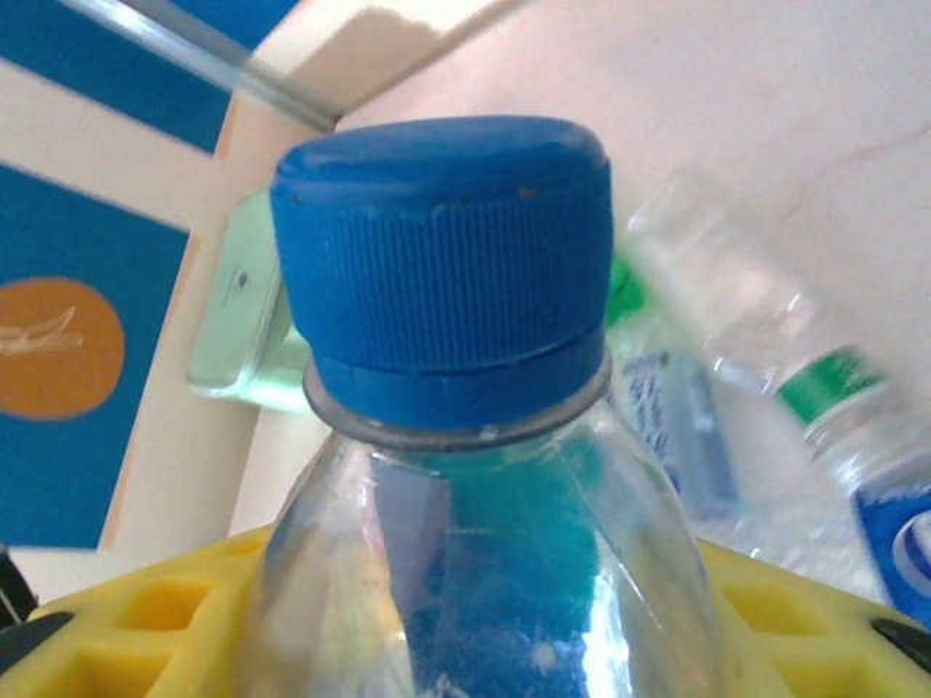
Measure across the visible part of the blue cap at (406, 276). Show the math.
Real size ≈ 3.8 cm
Edges: (285, 283), (608, 265)
Apparent size = sqrt((608 - 285)^2 + (283 - 265)^2) = 324 px
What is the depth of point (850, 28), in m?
0.30
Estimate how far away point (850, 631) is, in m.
0.06
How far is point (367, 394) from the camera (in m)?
0.07
